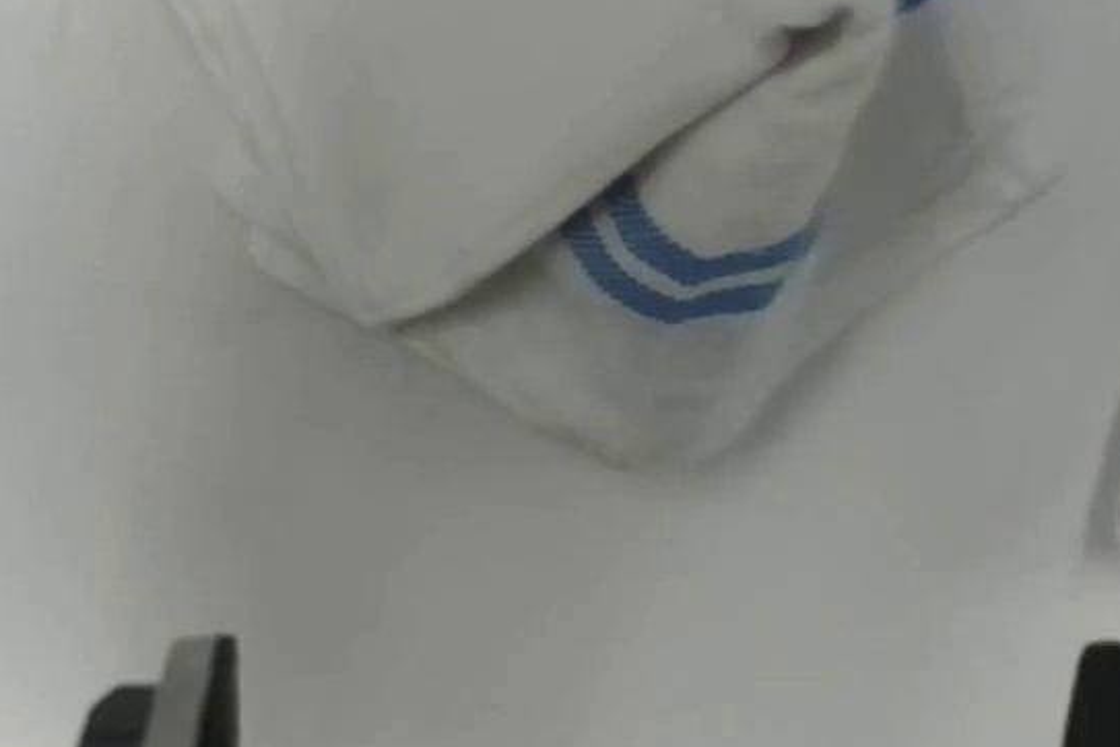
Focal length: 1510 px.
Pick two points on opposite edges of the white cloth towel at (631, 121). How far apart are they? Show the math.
True size ≈ 19.8 cm
Endpoints: (234, 121), (1024, 121)
Size in the image = 1024 − 234 = 790 px
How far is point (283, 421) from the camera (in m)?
0.44
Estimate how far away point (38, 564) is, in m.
0.47
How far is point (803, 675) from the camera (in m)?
0.47
